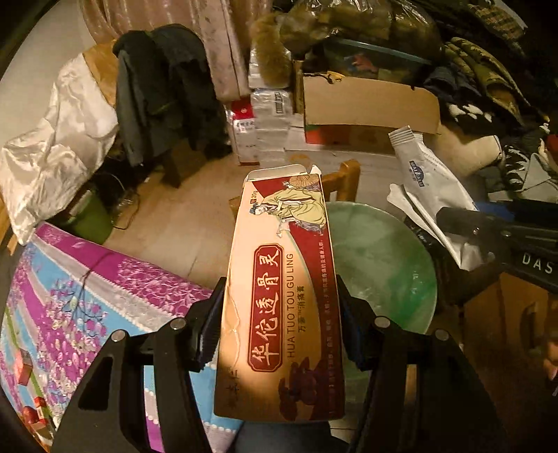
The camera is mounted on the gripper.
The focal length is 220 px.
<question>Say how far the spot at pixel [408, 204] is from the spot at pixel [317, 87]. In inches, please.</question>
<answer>17.8</answer>
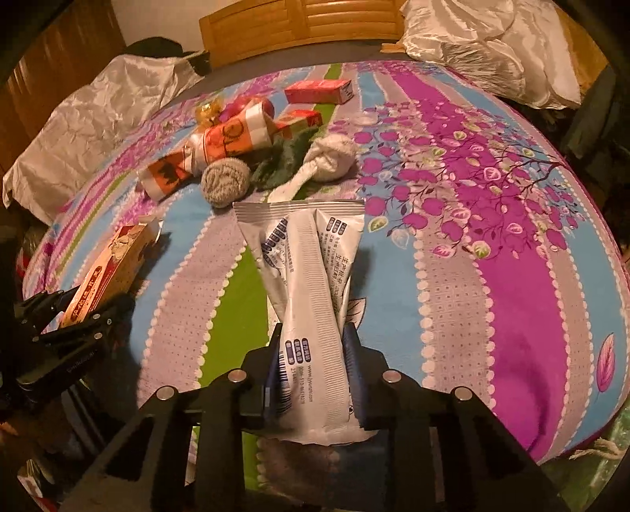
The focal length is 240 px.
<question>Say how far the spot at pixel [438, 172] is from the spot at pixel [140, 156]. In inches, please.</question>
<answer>26.2</answer>
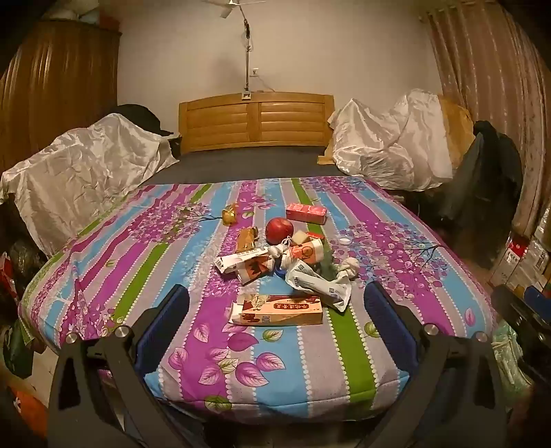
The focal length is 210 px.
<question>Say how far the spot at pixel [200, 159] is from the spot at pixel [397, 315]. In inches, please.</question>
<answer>70.0</answer>
